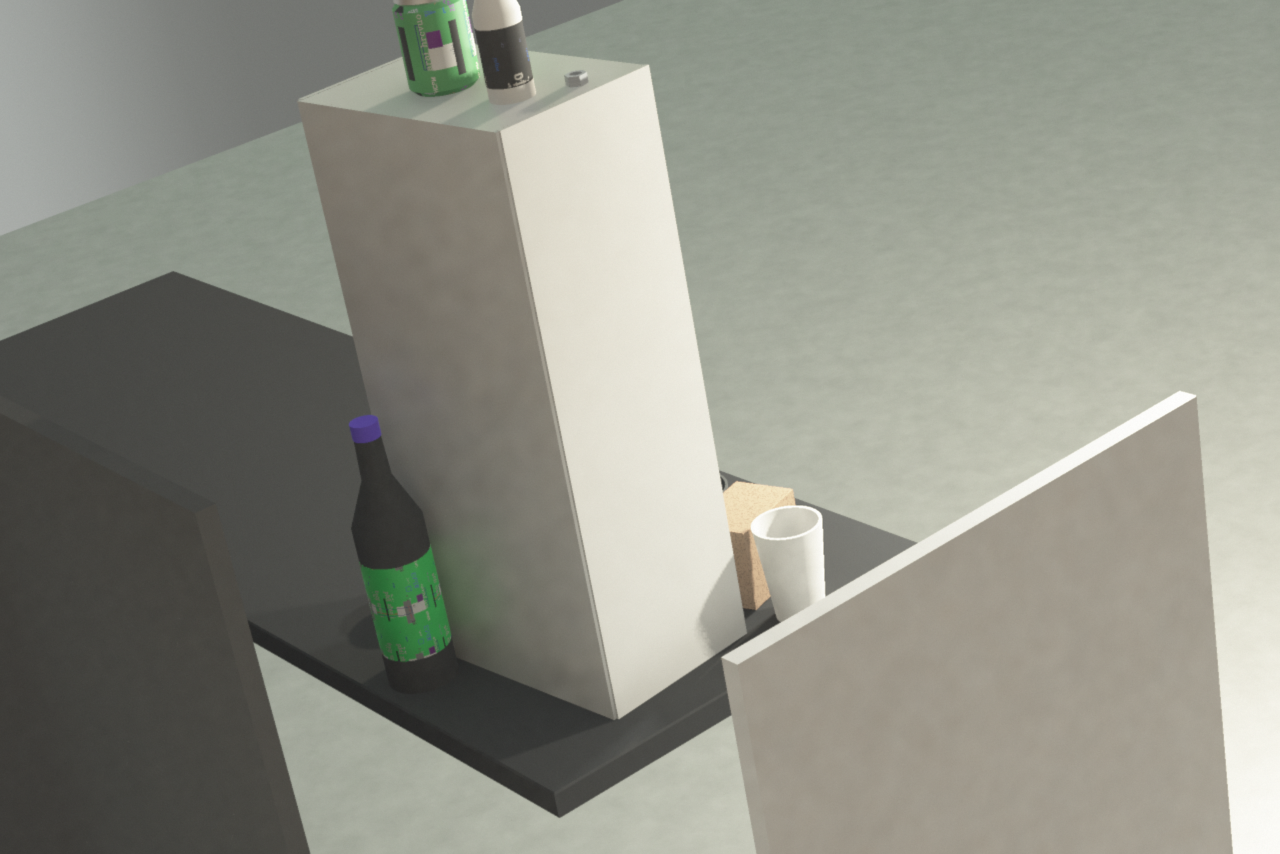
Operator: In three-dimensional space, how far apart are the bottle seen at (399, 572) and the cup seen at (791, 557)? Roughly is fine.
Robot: 40 cm
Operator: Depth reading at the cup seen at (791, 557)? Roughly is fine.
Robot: 249 cm
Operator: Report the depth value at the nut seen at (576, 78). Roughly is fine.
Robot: 225 cm
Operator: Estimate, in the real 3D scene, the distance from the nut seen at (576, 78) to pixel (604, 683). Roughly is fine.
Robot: 60 cm
